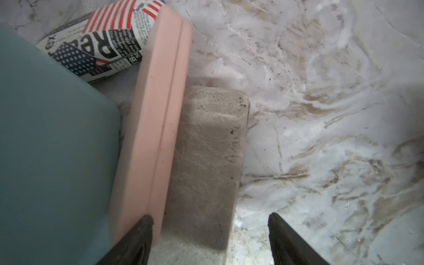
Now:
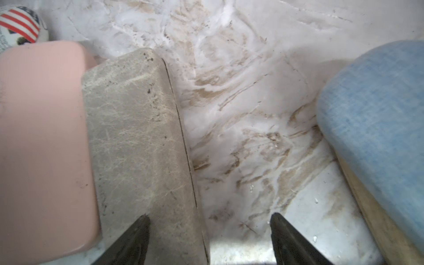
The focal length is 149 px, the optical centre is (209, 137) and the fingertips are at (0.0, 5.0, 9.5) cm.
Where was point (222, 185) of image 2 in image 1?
[319, 197]
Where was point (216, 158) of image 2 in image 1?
[316, 171]
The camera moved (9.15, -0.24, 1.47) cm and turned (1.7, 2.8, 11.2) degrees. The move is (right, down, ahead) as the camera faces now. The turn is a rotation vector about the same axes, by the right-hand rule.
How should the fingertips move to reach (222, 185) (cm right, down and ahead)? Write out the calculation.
In image 1: (319, 197)
Lens distortion: small
Corrected for the turn = (319, 197) rotated by (-1.7, -2.8, -11.2) degrees = (319, 179)
Shift in x = 319 - 222 = 97 px
Pixels from centre = 319 - 209 = 110 px
Depth = (focal length * move right - pixels from centre * move ahead) / shift = (149 * 9.15 - 110 * 1.47) / 97 = (1363.35 - 161.7) / 97 = 1201.65 / 97 = 12.4 cm
Right of the camera ≈ 1.1 cm
Down from the camera ≈ 3.7 cm
Offset = (right, down, depth) - fingertips = (1.1, 3.7, 12.4) - (0.0, 5.0, 9.5) = (1.1, -1.3, 2.9) cm
If I closed now, would that point be between the fingertips? no
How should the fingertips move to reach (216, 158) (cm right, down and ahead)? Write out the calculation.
In image 1: (316, 171)
Lens distortion: small
Corrected for the turn = (316, 171) rotated by (-1.7, -2.8, -11.2) degrees = (311, 154)
Shift in x = 311 - 216 = 95 px
Pixels from centre = 311 - 209 = 102 px
Depth = (focal length * move right - pixels from centre * move ahead) / shift = (149 * 9.15 - 102 * 1.47) / 95 = (1363.35 - 149.94) / 95 = 1213.41 / 95 = 12.8 cm
Right of the camera = (x - centre x) * depth / focal length = (216 - 209) * 12.8 / 149 = 0.6 cm
Down from the camera = (y - centre y) * depth / focal length = (158 - 137) * 12.8 / 149 = 1.8 cm
Offset = (right, down, depth) - fingertips = (0.6, 1.8, 12.8) - (0.0, 5.0, 9.5) = (0.6, -3.2, 3.3) cm
If I closed now, would that point be between the fingertips? no
